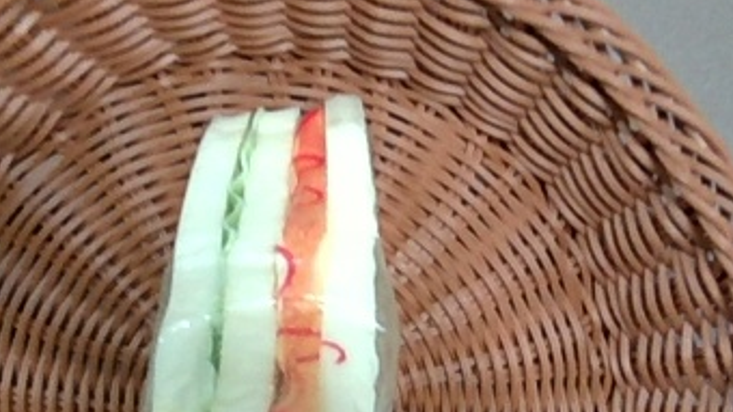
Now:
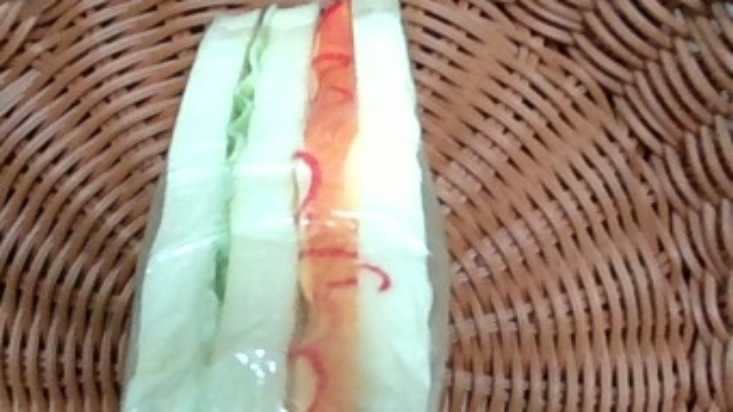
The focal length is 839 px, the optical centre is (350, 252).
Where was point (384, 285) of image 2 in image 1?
[341, 359]
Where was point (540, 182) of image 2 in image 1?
[482, 256]
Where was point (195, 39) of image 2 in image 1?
[196, 134]
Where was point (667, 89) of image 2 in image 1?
[586, 183]
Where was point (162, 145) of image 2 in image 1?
[167, 222]
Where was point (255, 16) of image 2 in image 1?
[246, 118]
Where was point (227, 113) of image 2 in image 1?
[222, 208]
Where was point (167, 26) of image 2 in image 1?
[172, 121]
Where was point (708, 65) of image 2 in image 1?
[616, 168]
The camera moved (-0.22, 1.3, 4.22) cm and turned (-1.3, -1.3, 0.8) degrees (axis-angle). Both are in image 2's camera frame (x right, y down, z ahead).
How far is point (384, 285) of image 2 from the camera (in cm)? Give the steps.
In image 1: (341, 359)
Lens distortion: small
With the camera's turn undone = (341, 359) rotated by (1.3, 1.3, -0.8) degrees = (361, 340)
Disparity in y = 340 − 285 = 55 px
Pixels from centre = 340 − 252 = 88 px
Depth = (focal length × move down − pixels from centre × move ahead) / disparity = (839 × 1.3 − 88 × 4.22) / 55 = (1090.7 − 371.36) / 55 = 719.34 / 55 = 13.1 cm
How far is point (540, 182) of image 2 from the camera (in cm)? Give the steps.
In image 1: (482, 256)
Lens distortion: small
With the camera's turn undone = (482, 256) rotated by (1.3, 1.3, -0.8) degrees = (502, 235)
Disparity in y = 235 − 182 = 53 px
Pixels from centre = 235 − 252 = -17 px
Depth = (focal length × move down − pixels from centre × move ahead) / disparity = (839 × 1.3 − (-17) × 4.22) / 53 = (1090.7 − (-71.74)) / 53 = 1162.44 / 53 = 21.9 cm
